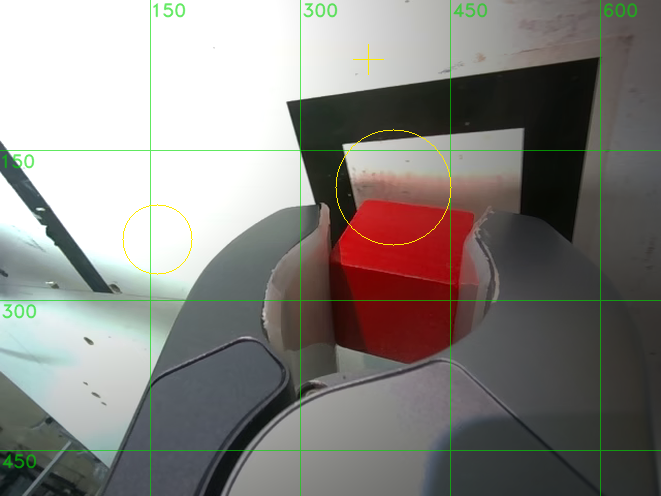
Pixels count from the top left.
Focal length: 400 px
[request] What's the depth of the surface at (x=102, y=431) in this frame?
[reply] 0.50 m
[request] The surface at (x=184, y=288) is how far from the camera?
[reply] 0.24 m
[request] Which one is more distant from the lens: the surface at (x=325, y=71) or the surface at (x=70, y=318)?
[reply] the surface at (x=70, y=318)
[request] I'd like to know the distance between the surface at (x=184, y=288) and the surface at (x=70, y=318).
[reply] 0.15 m
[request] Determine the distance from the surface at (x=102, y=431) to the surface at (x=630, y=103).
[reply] 0.60 m
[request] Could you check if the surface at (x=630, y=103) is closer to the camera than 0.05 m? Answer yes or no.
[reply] no
